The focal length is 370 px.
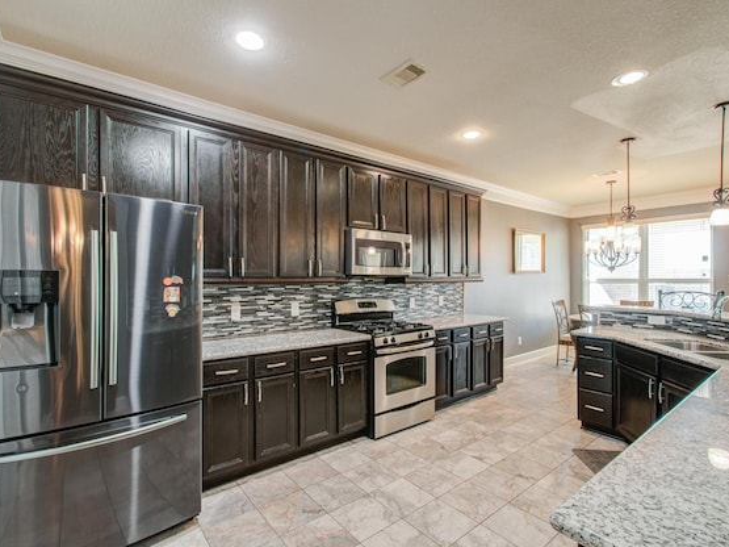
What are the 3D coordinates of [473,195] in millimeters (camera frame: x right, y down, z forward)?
(1393, -998, 4637)

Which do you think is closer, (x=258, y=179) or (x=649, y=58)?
(x=649, y=58)

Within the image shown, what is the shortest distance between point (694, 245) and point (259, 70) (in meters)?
6.47

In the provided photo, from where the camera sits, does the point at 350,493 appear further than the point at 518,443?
No

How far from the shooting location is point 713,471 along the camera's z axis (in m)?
0.96

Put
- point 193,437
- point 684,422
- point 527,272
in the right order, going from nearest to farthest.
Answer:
point 684,422
point 193,437
point 527,272

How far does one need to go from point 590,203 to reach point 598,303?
5.90 ft

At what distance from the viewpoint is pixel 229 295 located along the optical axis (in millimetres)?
3035

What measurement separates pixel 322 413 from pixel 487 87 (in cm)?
268

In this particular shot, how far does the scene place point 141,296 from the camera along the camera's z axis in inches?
77.0

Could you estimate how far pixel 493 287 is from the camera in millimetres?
5348

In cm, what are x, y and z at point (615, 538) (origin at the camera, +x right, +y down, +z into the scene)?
(49, 52, 71)

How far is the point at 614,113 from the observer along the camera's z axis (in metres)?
2.82

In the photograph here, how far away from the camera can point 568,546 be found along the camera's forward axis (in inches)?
74.9

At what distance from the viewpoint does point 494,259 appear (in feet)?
17.7

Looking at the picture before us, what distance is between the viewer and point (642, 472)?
3.15 feet

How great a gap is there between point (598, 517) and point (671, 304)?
643cm

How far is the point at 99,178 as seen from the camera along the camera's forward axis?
225 cm

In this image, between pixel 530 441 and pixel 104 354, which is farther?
pixel 530 441

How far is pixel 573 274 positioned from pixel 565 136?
426cm

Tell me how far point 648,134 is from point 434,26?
8.50 feet

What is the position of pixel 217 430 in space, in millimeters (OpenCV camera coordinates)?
(-967, 1032, 2421)

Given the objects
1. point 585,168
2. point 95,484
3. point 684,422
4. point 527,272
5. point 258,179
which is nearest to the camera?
point 684,422
